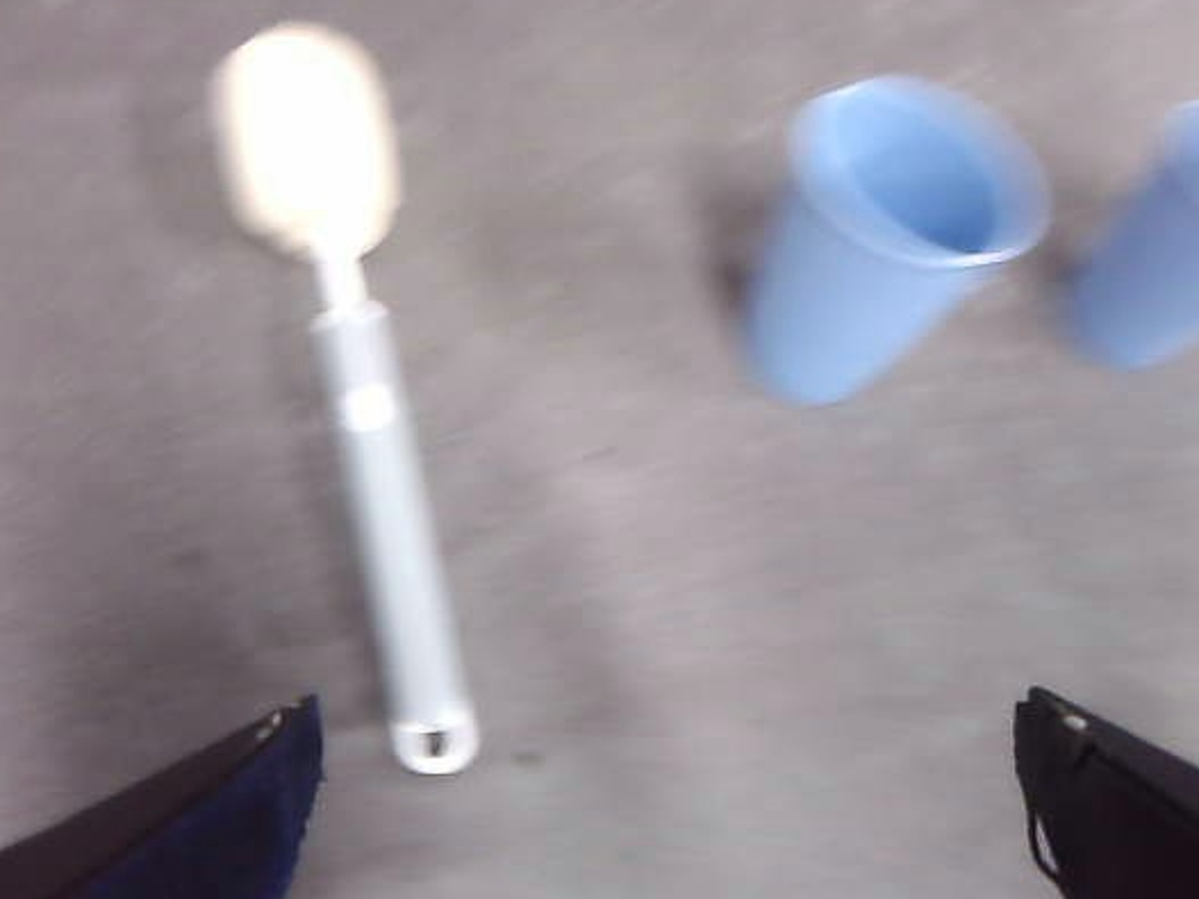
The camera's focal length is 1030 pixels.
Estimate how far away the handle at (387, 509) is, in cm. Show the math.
Physical span ≈ 16.4 cm
Opposite edges: (346, 307), (442, 773)
Span in the image = sqrt((442 - 346)^2 + (773 - 307)^2) = 476 px
Depth = focal length * physical span / span in the image = 1030 * 16.4 / 476 = 35.5 cm
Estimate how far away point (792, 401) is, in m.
0.429
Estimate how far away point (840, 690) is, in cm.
37.3
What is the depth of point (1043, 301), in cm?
50.7
